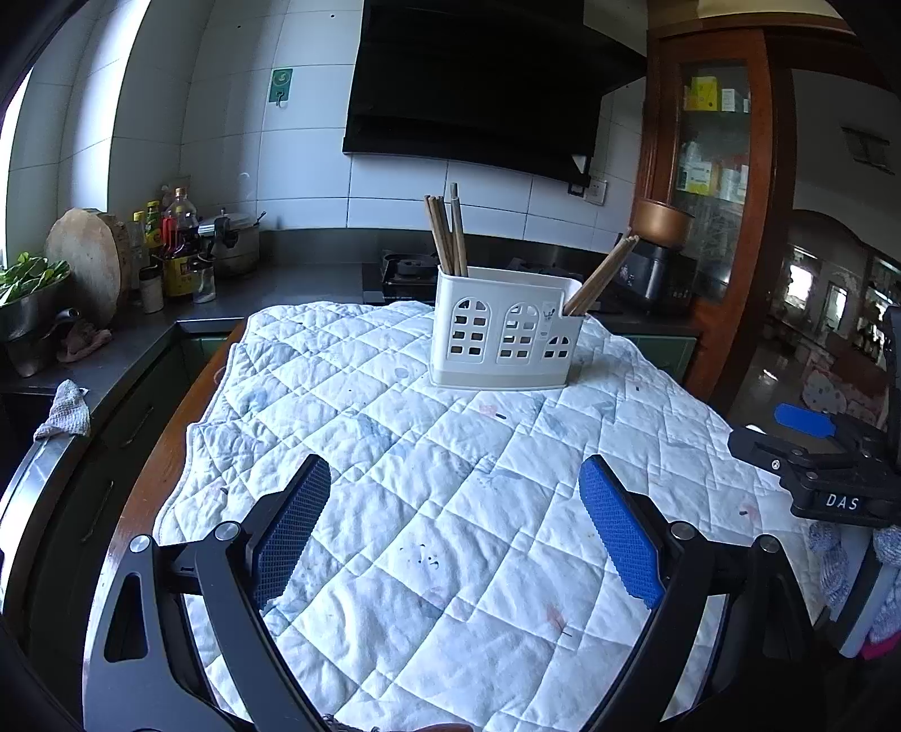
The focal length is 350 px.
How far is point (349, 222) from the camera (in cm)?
108.7
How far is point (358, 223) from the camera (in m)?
1.098
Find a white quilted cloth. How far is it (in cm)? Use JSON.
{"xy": [455, 585], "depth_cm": 20.7}
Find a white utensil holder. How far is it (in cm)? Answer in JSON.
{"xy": [502, 334], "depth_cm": 41.7}
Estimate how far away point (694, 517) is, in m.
0.266
